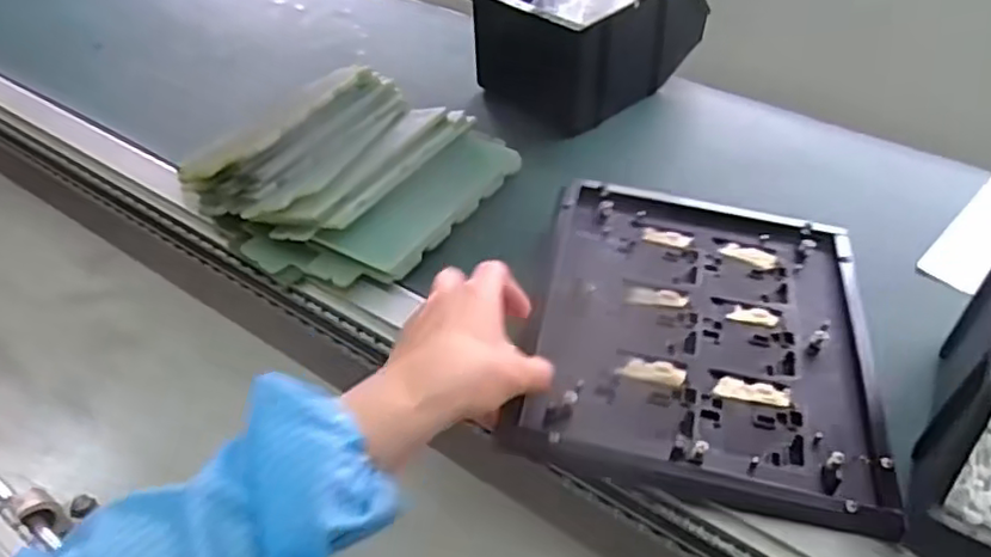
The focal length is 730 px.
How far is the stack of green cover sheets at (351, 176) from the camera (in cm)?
64.9
